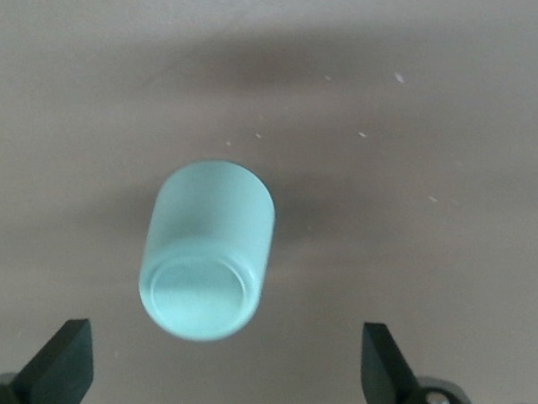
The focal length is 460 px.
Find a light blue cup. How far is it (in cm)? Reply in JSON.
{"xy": [213, 217], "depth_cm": 22.4}
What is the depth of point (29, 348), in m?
0.328
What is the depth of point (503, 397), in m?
0.339
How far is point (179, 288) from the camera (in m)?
0.207
